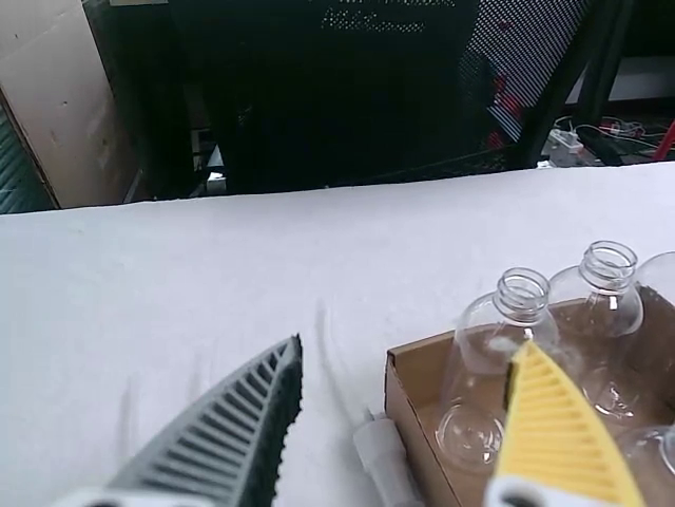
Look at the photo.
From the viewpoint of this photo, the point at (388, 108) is 623 mm away.
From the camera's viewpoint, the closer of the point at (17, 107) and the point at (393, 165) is the point at (393, 165).
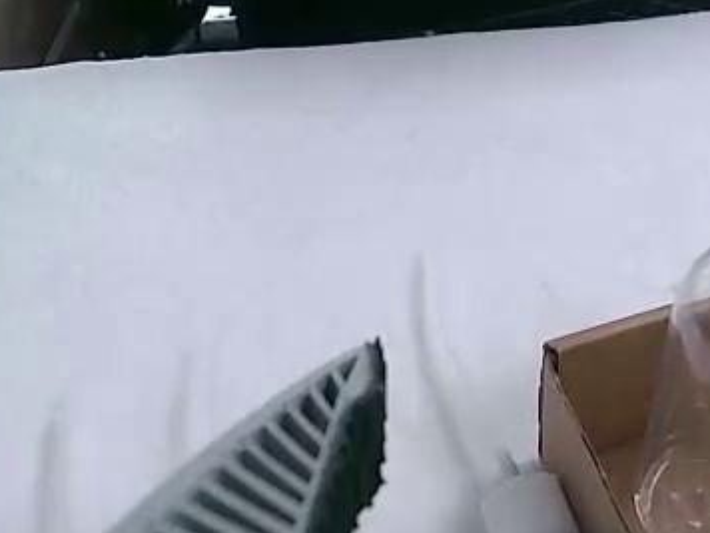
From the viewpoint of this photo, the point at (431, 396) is 310 mm away.
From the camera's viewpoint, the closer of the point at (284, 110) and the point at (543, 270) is the point at (543, 270).
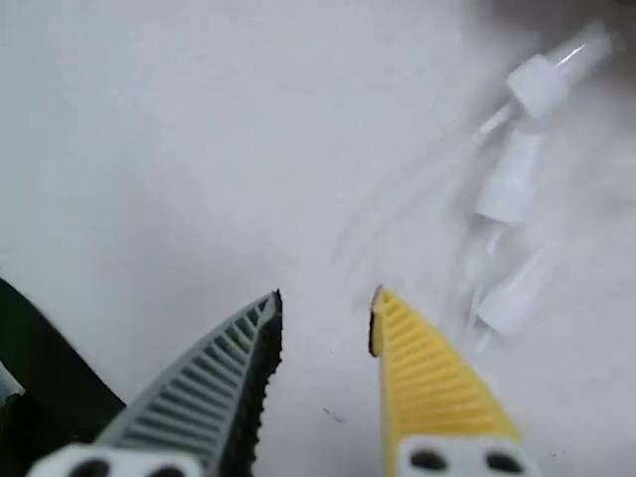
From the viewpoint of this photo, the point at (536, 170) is 202 mm away.
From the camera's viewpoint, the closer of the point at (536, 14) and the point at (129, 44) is the point at (536, 14).
